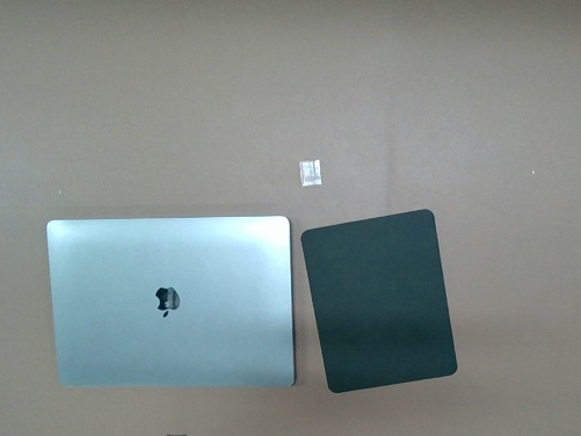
**Question:** Does the silver laptop surpass 10 cm in width? Reply YES or NO.
**Answer:** YES

**Question:** How long is the silver laptop in actual size?
**Answer:** around 30.3 cm

**Question:** Could you estimate how far the silver laptop is from the camera?
**Answer:** around 55.1 cm

